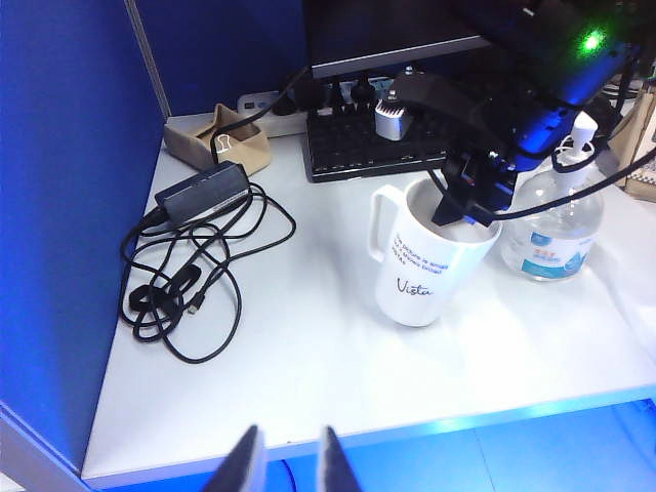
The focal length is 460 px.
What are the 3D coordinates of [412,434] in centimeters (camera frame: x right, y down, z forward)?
(6.6, 16.3, 40.8)

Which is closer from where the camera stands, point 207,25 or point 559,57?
point 559,57

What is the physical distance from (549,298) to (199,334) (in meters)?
0.362

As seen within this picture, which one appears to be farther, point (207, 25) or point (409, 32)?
point (207, 25)

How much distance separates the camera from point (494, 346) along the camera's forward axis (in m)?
0.444

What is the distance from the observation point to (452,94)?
34.9 cm

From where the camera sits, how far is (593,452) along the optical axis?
2.824ft

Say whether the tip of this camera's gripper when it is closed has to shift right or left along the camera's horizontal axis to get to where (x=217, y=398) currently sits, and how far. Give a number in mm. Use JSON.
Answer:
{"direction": "left", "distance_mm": 99}

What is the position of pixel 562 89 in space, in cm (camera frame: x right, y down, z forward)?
(13.9, -9.7, 28.7)

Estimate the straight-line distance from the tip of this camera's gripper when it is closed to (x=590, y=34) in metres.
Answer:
0.277

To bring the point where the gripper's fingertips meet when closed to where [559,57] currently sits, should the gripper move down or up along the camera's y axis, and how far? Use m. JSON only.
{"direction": "up", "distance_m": 0.150}

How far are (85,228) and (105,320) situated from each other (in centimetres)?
9.4

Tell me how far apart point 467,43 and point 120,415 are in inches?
23.24

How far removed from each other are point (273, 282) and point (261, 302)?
0.099 ft

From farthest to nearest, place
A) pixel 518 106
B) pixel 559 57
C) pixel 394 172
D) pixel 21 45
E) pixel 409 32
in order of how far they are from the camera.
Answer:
1. pixel 394 172
2. pixel 409 32
3. pixel 21 45
4. pixel 518 106
5. pixel 559 57

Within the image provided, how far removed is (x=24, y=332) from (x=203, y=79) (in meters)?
0.556

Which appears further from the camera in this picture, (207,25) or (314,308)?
(207,25)

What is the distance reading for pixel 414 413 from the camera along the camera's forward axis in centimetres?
40.3

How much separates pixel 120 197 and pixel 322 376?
0.326 m

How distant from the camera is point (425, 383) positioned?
422mm

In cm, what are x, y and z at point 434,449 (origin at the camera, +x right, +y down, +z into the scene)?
(18.3, 37.9, 87.7)

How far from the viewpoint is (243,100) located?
76.5 cm

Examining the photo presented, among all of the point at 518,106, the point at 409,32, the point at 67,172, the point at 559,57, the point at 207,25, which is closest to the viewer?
the point at 559,57

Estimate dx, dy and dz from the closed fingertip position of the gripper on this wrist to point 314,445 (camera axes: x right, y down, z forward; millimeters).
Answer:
(-10, 130, 301)

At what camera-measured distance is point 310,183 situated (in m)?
0.652

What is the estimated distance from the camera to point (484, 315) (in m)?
0.471

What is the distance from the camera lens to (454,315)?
1.555 feet
